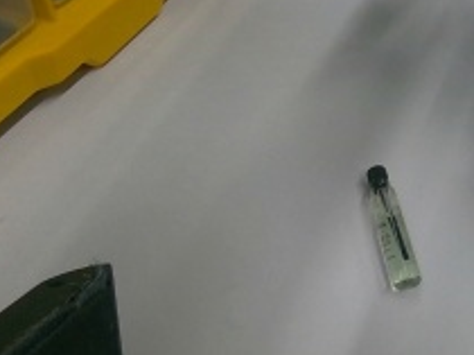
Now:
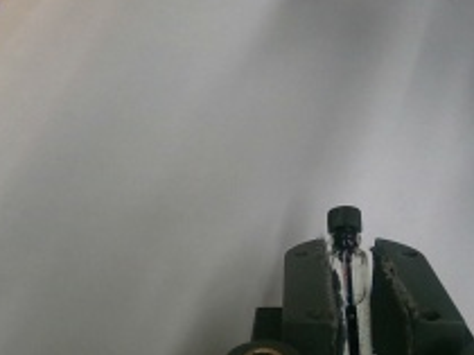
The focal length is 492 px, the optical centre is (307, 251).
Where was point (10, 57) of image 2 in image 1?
[140, 75]
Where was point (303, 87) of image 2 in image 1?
[348, 107]
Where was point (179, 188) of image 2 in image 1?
[254, 165]
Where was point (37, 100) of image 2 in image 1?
[157, 103]
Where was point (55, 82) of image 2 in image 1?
[171, 92]
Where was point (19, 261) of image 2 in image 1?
[140, 201]
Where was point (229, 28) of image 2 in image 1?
[295, 66]
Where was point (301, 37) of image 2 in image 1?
[348, 75]
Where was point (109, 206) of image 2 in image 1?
[204, 172]
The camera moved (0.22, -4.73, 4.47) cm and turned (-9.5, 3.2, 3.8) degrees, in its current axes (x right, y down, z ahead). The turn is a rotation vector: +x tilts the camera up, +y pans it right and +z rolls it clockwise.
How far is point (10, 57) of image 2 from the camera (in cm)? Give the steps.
In image 1: (140, 75)
Lens distortion: small
With the camera's turn undone = (140, 75) rotated by (9.5, -3.2, -3.8) degrees = (79, -15)
Shift in y = -15 - 57 = -72 px
Pixels from centre = -15 - 251 = -266 px
Depth = (focal length * move down - pixels from centre * move ahead) / shift = (492 * (-4.73) - (-266) * 4.47) / (-72) = (-2327.16 - (-1189.02)) / (-72) = -1138.14 / (-72) = 15.8 cm
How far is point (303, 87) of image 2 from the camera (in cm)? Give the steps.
In image 1: (348, 107)
Lens distortion: small
With the camera's turn undone = (348, 107) rotated by (9.5, -3.2, -3.8) degrees = (309, 12)
Shift in y = 12 - 87 = -75 px
Pixels from centre = 12 - 251 = -239 px
Depth = (focal length * move down - pixels from centre * move ahead) / shift = (492 * (-4.73) - (-239) * 4.47) / (-75) = (-2327.16 - (-1068.33)) / (-75) = -1258.83 / (-75) = 16.8 cm
